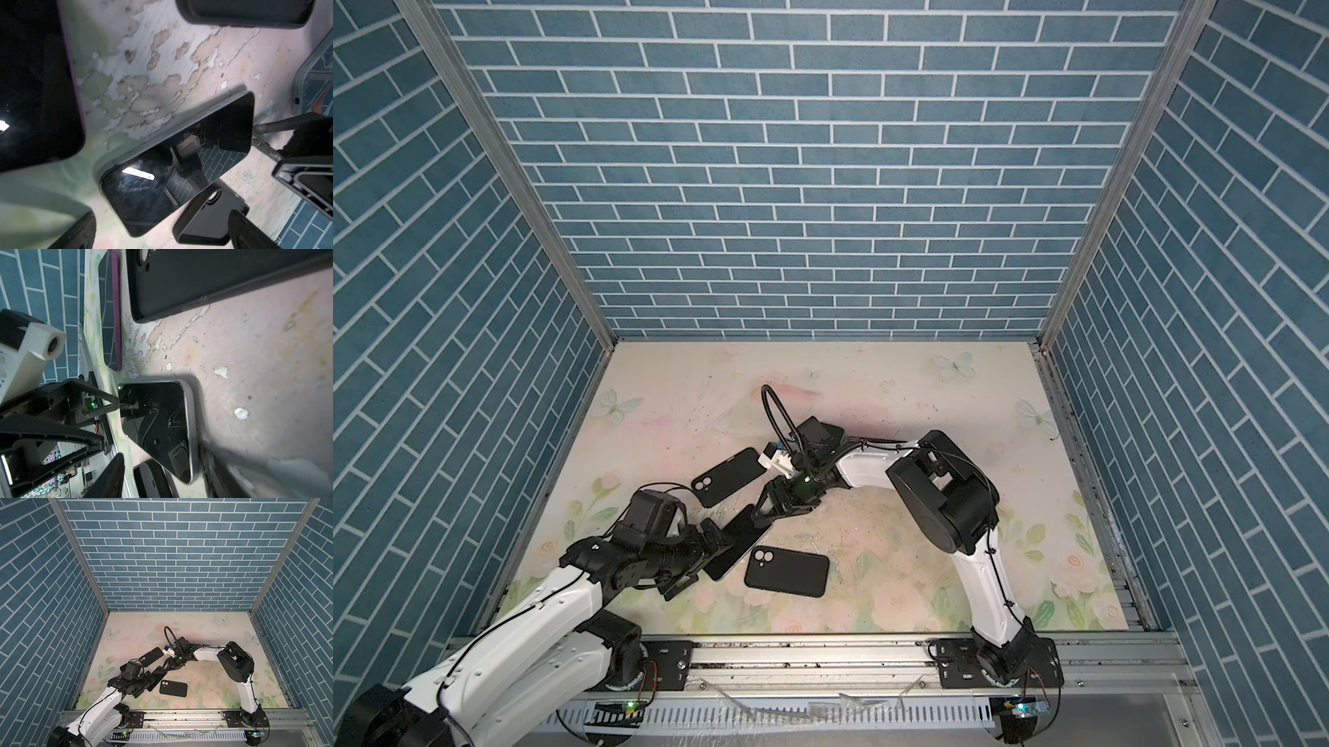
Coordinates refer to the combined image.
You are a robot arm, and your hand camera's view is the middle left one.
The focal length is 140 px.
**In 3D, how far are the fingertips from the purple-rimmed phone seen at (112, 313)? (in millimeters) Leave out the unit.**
177

